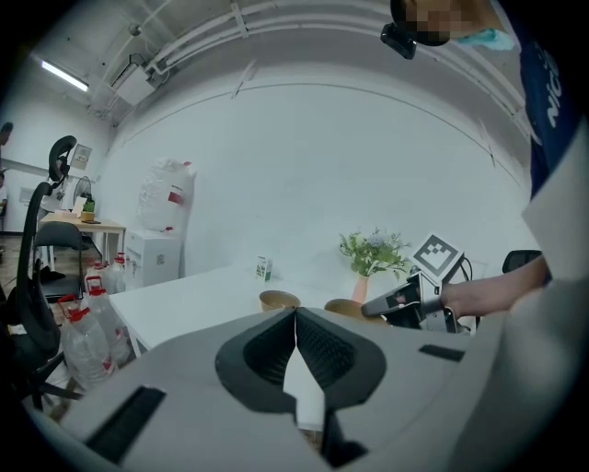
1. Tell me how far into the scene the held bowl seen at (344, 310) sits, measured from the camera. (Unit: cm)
25 centimeters.
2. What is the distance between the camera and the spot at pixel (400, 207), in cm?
63 centimeters.
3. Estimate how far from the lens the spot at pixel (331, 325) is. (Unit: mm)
76 millimeters.
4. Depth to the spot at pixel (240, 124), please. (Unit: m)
0.79 meters.
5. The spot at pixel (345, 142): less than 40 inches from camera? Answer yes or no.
Yes.
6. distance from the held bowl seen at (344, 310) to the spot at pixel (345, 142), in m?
0.84 meters.
